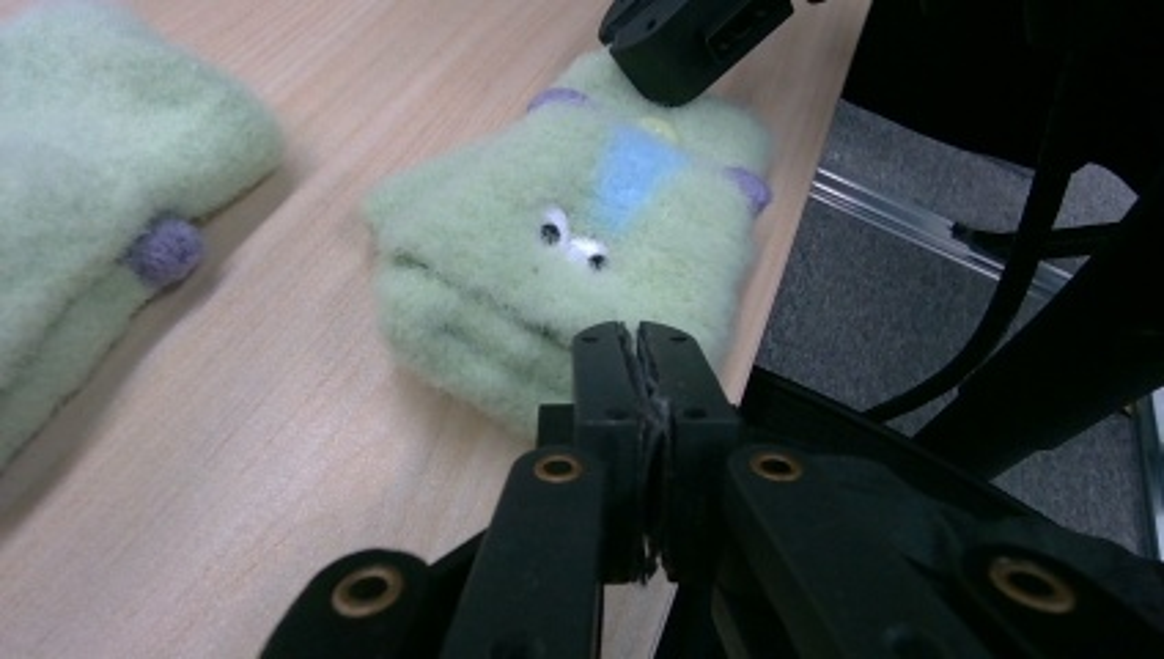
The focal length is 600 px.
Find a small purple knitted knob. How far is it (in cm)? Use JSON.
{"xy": [163, 256], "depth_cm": 11.4}
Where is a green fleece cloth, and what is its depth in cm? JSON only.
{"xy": [566, 226], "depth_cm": 12.0}
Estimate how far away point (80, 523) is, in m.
0.10
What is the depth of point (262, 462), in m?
0.11
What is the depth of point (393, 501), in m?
0.11
